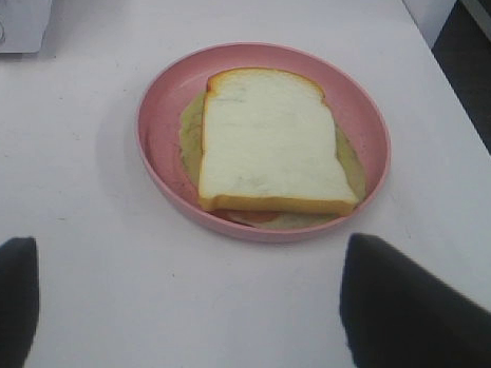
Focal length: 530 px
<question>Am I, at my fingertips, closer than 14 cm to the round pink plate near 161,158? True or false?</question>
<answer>False.</answer>
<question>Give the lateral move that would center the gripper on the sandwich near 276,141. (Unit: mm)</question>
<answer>Right by 70 mm.</answer>
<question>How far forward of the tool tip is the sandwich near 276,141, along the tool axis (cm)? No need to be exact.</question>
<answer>27 cm.</answer>
